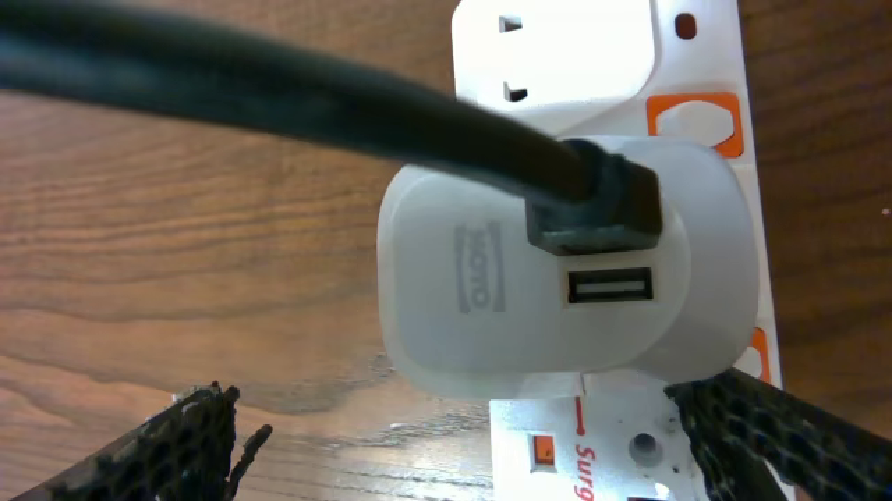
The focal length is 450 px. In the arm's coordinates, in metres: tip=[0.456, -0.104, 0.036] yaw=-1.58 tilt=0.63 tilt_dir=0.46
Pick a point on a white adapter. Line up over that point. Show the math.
White adapter: at (512, 319)
Going straight down, the gripper lands at: (488, 379)
Offset right in the picture ≈ 0.018 m
Offset up in the picture ≈ 0.020 m
Picture right, in the arm's axes = (cos(yaw), sin(yaw)) = (cos(-1.58), sin(-1.58)) = (-0.009, -1.000)
Picture up, in the arm's axes = (-sin(yaw), cos(yaw)) = (1.000, -0.009)
Move = offset right * picture right + offset up * picture up = 0.018 * (-0.009, -1.000) + 0.020 * (1.000, -0.009) = (0.020, -0.018) m
Goal = tip + move = (0.456, -0.104) + (0.020, -0.018) = (0.476, -0.122) m
Distance to move = sqrt(0.020^2 + (-0.018)^2) = 0.027 m
Lined up before the move (within 0.02 m)? 0.027 >= 0.02, so no
